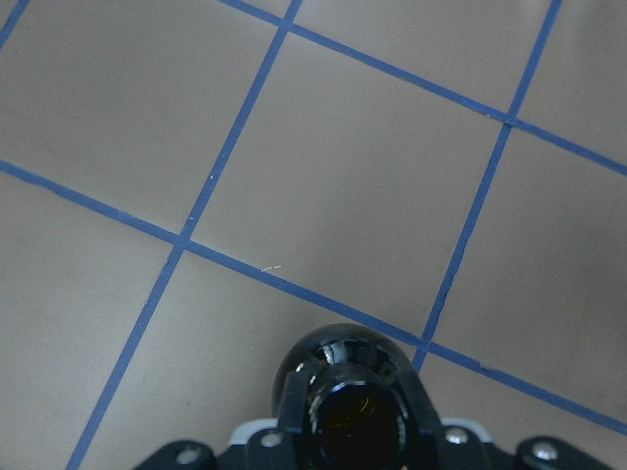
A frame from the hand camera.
Q1. Which object lies further away from the lens, point (404, 443) or point (92, 219)?
A1. point (92, 219)

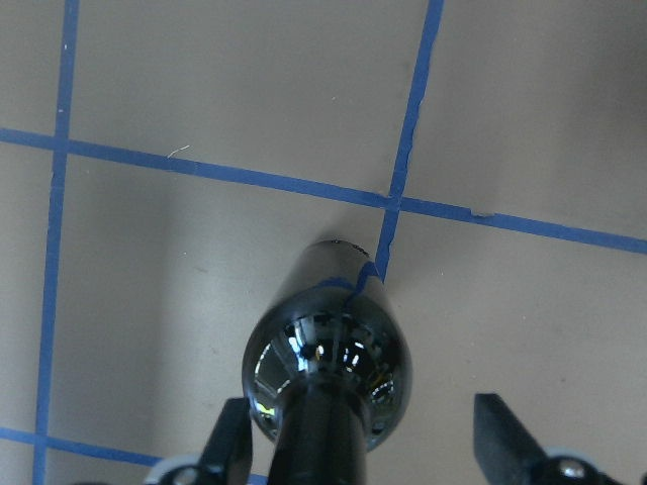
Q2. Which object lies further away from the lens, point (494, 55) or point (56, 403)?
A2. point (56, 403)

